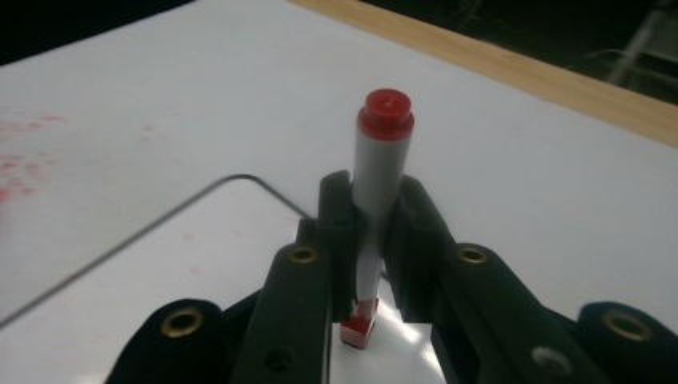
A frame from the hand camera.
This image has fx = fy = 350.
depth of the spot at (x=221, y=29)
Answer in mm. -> About 367 mm.
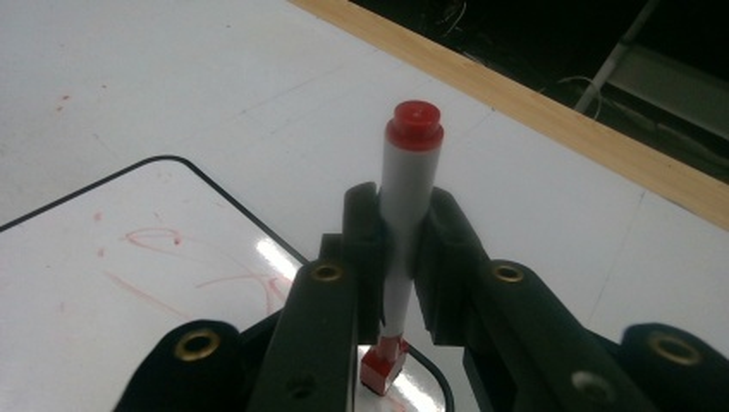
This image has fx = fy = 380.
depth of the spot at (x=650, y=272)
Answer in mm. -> About 209 mm.
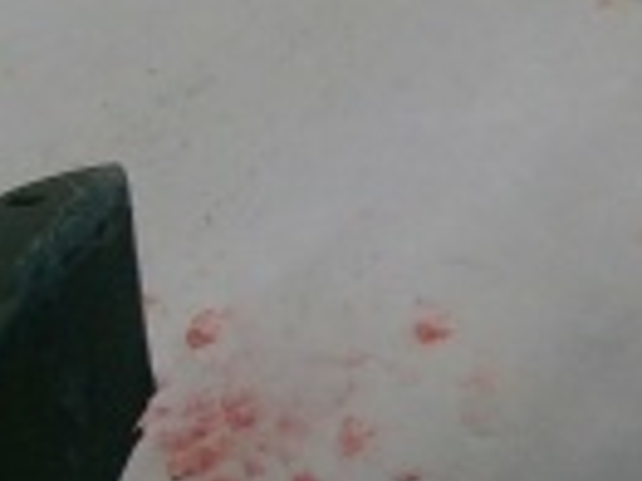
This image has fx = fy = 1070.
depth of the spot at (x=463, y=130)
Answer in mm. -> About 161 mm.
